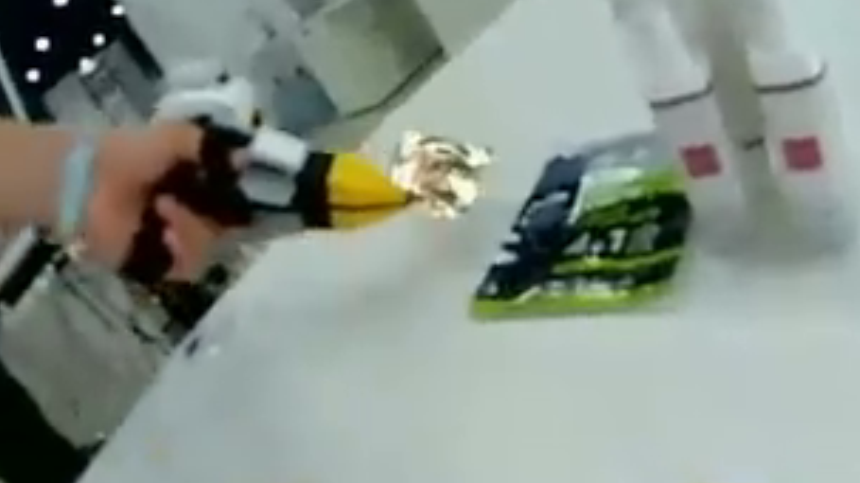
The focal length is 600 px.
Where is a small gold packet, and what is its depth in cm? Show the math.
Pixel: (435, 171)
Opposite edges: (393, 160), (479, 188)
Span in the image = sqrt((479 - 393)**2 + (188 - 160)**2) = 90 px
Real span ~ 5.6 cm
Depth = focal length * real span / span in the image = 600 * 5.6 / 90 = 37.3 cm
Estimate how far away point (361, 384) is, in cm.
32.2
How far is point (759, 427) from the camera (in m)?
0.186
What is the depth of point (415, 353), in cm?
31.9
